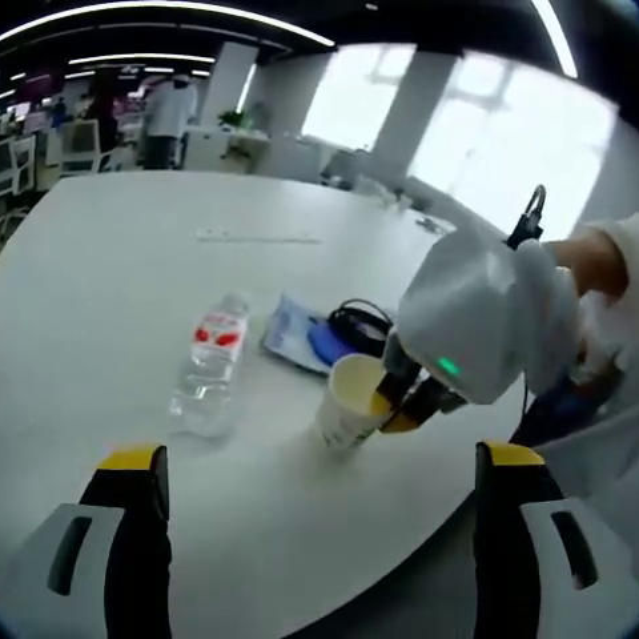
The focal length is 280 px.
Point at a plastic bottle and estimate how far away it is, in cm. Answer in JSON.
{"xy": [201, 389], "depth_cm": 21.7}
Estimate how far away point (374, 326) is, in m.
0.441
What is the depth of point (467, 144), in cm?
197.3
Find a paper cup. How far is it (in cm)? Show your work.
Position in the image: (346, 418)
Edge pixels: (324, 395), (387, 416)
Apparent size = √((387 − 324)² + (416 − 395)²) = 66 px
True size ≈ 5.6 cm
Depth = focal length × true size ÷ apparent size = 280 × 5.6 ÷ 66 = 23.8 cm
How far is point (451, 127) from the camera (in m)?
2.034
